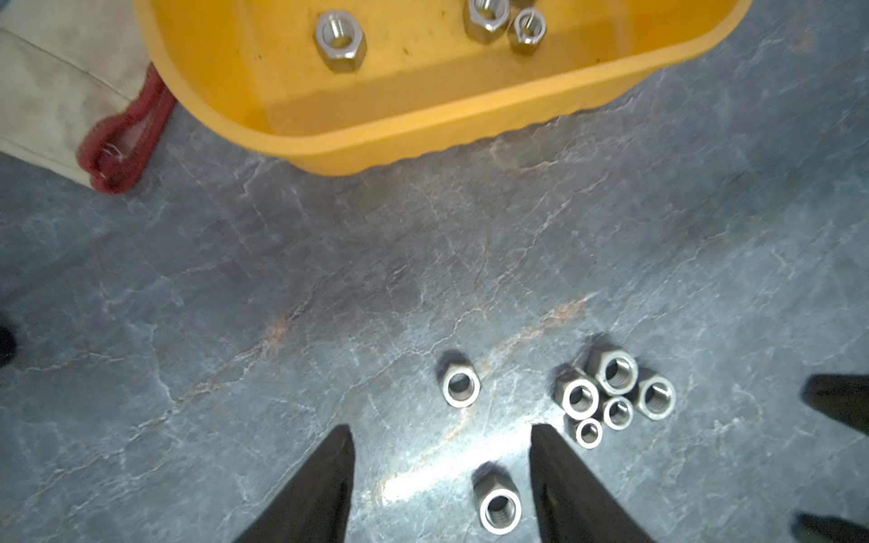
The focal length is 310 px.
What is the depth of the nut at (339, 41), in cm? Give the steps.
Physical size ~ 2.5 cm
Edges: (318, 49), (363, 33)
Size in the image = sqrt((363 - 318)**2 + (49 - 33)**2) = 48 px
Distance = focal length * physical size / size in the image = 310 * 2.5 / 48 = 16.1 cm
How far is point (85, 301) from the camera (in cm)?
15.8
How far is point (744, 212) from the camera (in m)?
0.200
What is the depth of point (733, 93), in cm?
20.2
